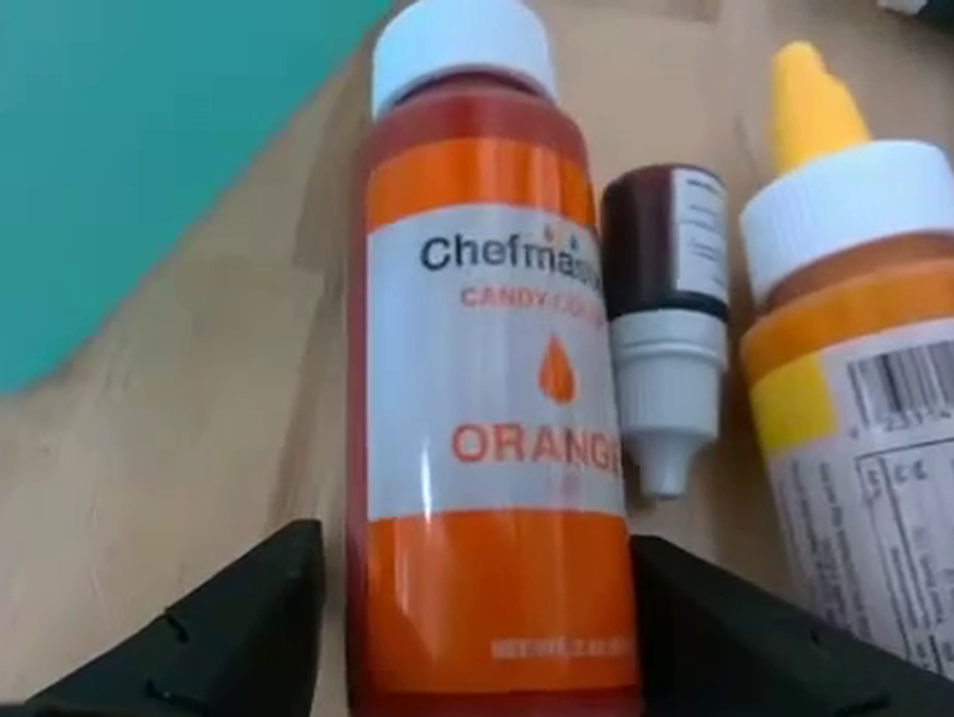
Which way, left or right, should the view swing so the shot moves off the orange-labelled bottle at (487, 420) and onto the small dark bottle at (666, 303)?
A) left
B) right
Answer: B
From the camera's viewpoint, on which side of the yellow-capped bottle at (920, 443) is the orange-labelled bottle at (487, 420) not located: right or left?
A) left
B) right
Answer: B
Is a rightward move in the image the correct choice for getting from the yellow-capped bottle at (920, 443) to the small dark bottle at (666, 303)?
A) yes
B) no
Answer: B
